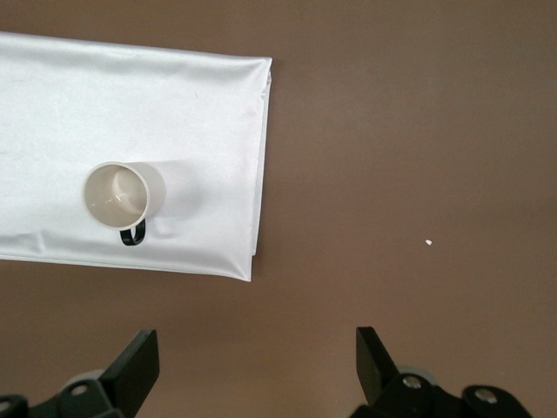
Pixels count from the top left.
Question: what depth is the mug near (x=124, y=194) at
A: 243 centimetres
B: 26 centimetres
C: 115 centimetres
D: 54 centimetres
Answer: D

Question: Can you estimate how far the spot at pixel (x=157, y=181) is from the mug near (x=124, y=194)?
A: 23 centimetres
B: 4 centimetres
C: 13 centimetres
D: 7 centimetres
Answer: D

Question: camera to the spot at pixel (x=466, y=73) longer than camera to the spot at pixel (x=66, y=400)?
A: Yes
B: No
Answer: A

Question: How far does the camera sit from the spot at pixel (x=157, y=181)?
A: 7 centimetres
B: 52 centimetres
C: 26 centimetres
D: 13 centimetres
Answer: B

